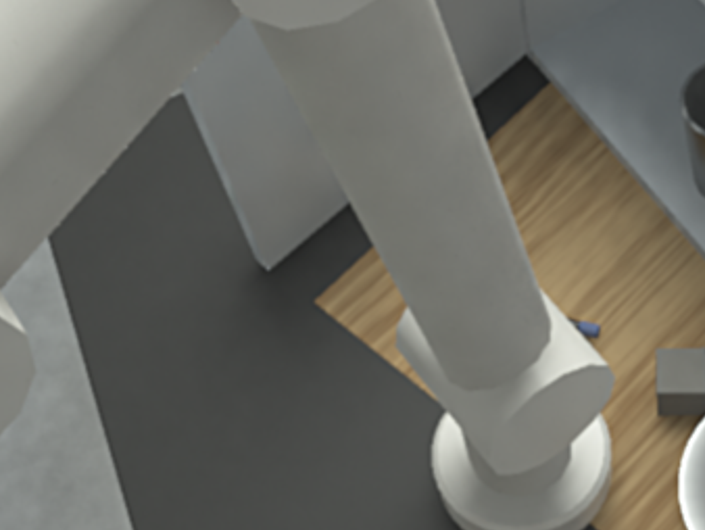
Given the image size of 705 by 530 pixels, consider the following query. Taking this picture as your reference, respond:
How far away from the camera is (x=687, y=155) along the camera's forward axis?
1.08 meters

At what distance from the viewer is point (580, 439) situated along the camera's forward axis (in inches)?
37.07

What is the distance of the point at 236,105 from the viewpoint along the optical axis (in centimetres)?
96.3

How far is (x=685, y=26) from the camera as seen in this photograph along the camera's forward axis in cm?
114.3

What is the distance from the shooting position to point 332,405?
3.379 feet

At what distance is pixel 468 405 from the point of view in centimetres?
81.2

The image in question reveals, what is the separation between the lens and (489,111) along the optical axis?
1147 millimetres
